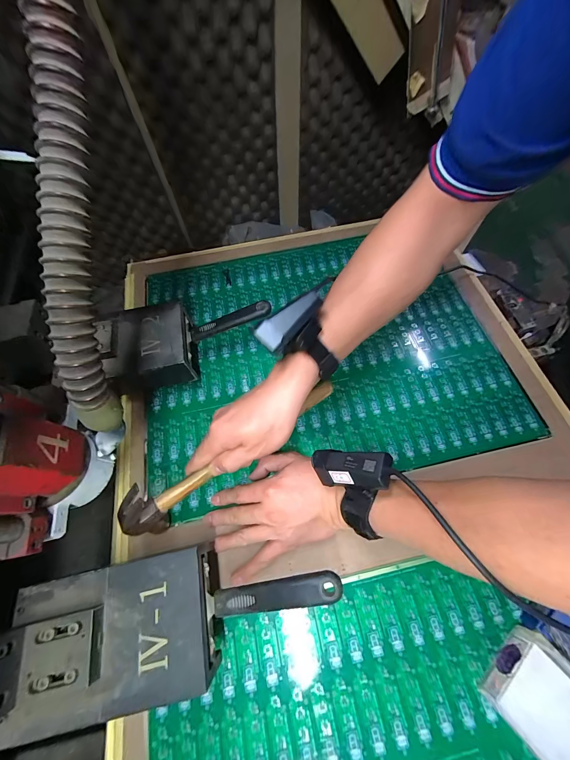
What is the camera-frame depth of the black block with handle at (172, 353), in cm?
39.8
